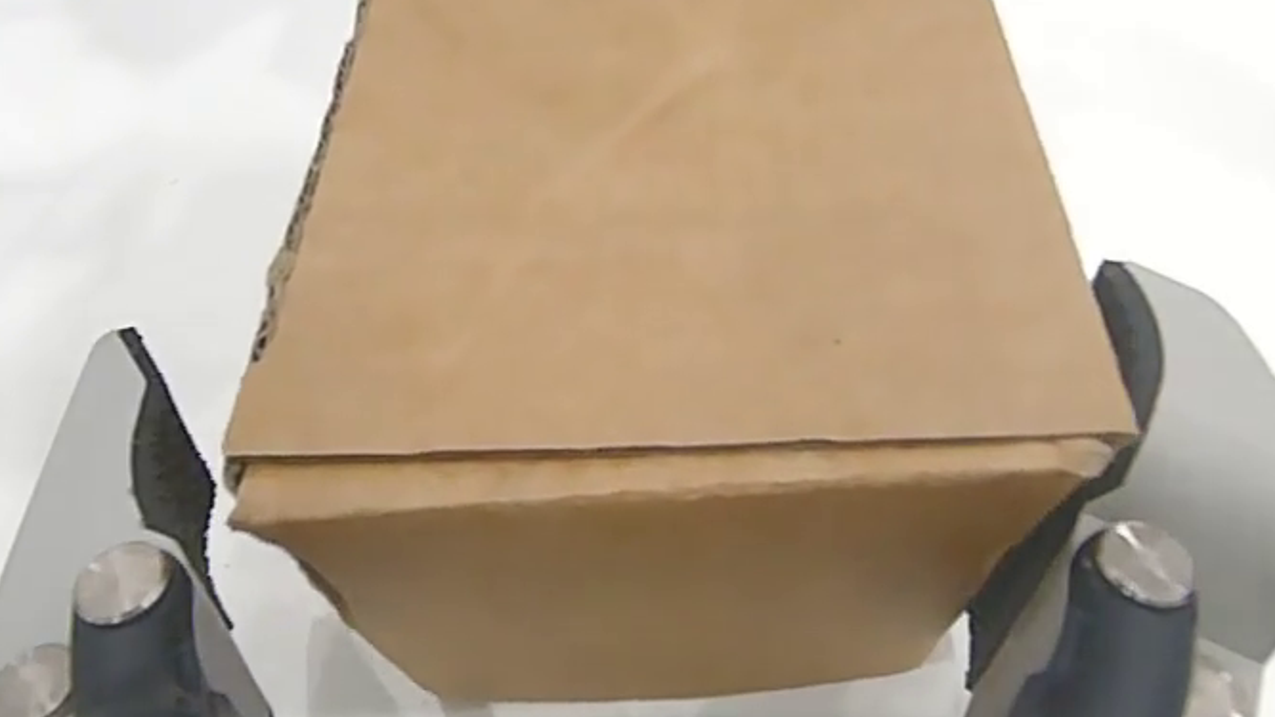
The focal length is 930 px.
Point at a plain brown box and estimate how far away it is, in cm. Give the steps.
Position in the image: (681, 337)
Endpoints: (260, 338), (1081, 265)
Size in the image = sqrt((1081 - 260)^2 + (338 - 265)^2) = 824 px
Actual size: about 8.0 cm
Distance = focal length * actual size / size in the image = 930 * 8.0 / 824 = 9.0 cm
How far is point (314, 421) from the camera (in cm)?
8.7
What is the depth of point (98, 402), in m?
0.10
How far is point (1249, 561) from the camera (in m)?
0.08
